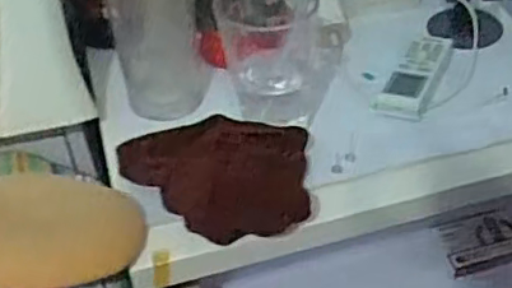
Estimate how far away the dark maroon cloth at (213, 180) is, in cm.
63.7
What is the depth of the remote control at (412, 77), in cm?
74.0
